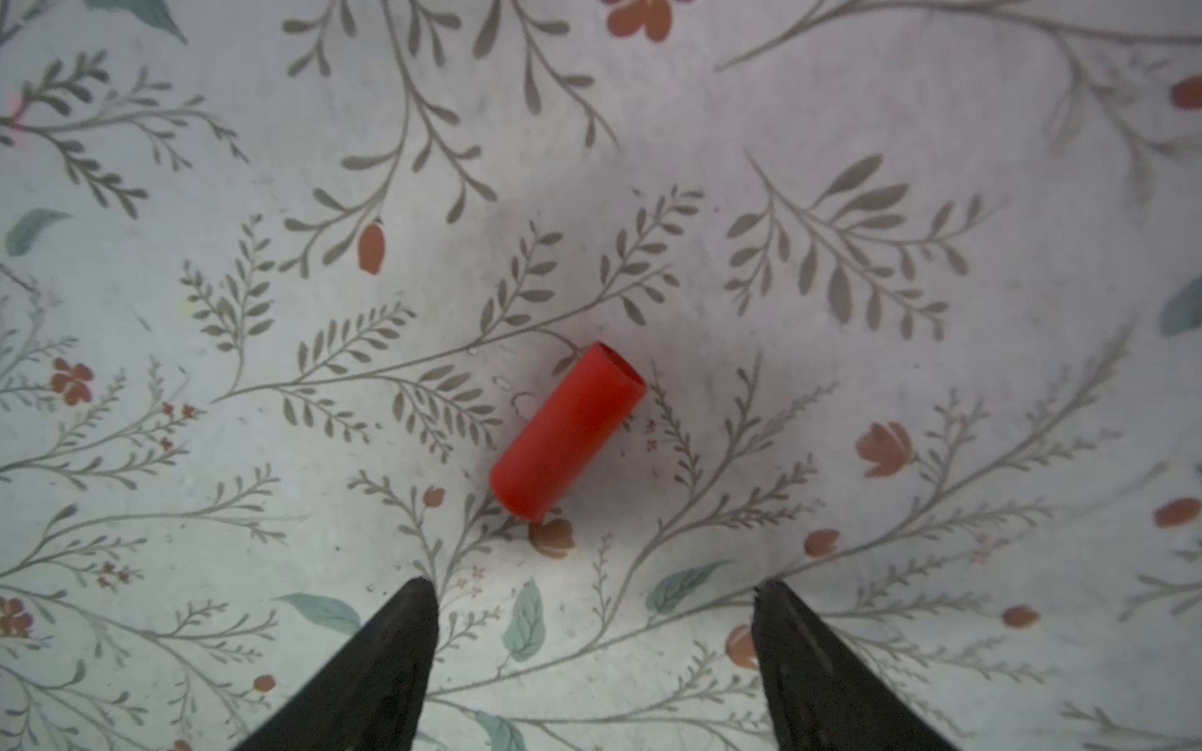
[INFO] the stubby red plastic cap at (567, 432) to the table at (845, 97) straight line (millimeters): 86
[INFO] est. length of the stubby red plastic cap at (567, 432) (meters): 0.04
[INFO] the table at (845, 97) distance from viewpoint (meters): 0.08
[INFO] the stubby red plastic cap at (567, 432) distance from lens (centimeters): 9
